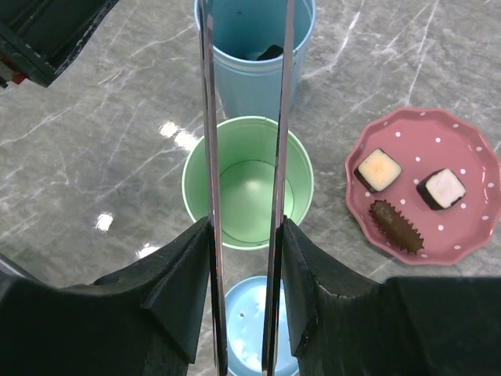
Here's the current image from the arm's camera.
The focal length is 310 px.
Distance from the fingertips to the pink dotted plate at (x=427, y=140): 0.342 m.
The depth of the blue lid at (x=246, y=299) is 0.372 m.
The distance separating the blue cup at (x=247, y=27) from the fingertips is 0.288 m.
